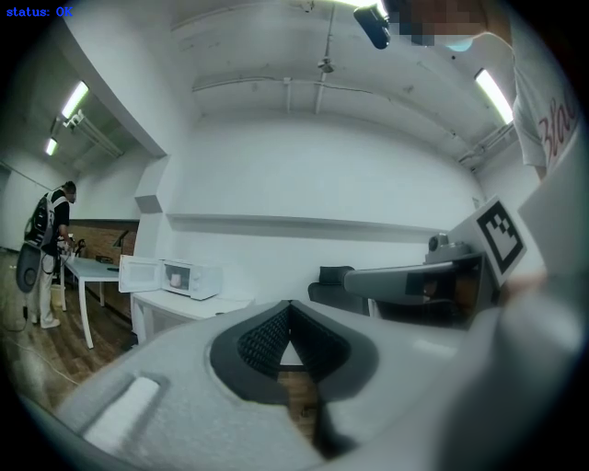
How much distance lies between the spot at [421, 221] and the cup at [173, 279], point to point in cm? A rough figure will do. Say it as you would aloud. two hundred fifty-six centimetres
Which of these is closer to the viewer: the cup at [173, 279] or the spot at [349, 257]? the cup at [173, 279]
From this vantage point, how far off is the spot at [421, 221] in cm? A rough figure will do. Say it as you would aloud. one hundred twenty-seven centimetres
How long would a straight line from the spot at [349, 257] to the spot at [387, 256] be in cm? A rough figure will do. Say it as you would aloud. forty-six centimetres
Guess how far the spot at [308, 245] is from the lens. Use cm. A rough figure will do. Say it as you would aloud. one hundred thirty centimetres
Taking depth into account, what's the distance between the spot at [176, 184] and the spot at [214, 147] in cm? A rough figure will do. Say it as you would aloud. sixty-two centimetres
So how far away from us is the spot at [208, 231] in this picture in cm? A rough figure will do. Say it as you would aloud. one hundred thirty-one centimetres
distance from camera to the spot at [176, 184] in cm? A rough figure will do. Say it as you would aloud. one hundred twenty-five centimetres
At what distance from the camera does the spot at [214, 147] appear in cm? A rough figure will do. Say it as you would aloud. one hundred thirty-seven centimetres
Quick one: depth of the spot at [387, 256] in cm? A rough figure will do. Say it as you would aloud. one hundred thirty centimetres
